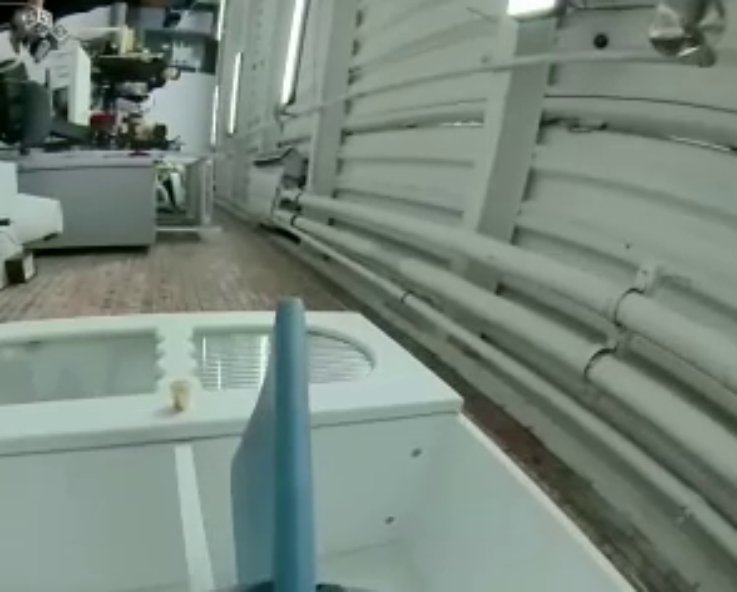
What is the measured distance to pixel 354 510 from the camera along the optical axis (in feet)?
1.41

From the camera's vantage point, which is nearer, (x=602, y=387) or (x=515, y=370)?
(x=602, y=387)

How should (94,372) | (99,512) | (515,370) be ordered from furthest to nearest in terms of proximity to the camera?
(515,370) → (94,372) → (99,512)

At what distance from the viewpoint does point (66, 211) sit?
192.5 cm

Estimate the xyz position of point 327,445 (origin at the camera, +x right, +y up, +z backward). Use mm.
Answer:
(-41, -153, -371)

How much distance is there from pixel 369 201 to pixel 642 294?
6.631 ft

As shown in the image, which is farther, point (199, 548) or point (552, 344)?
point (552, 344)

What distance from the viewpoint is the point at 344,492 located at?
0.41m

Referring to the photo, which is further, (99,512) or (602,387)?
(602,387)

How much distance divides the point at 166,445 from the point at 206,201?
2.99m

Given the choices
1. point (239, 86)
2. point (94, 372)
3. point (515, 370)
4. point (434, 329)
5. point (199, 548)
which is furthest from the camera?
point (239, 86)

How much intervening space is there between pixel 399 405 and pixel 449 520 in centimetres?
16.6

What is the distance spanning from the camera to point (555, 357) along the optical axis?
976mm

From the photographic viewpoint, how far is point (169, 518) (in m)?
0.30

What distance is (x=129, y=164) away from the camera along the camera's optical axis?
2.04 metres

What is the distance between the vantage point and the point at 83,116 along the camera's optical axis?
2.68 m

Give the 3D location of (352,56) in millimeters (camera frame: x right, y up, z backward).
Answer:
(-76, 1852, -2873)

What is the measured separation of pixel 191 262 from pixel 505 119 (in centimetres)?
176.5

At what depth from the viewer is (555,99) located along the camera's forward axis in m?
1.43

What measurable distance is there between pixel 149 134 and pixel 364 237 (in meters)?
2.52

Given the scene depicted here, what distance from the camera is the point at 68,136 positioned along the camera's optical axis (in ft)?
7.45

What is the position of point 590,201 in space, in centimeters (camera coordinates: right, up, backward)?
(78.4, 36.1, -133.0)

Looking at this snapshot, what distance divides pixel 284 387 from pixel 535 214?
5.343 feet
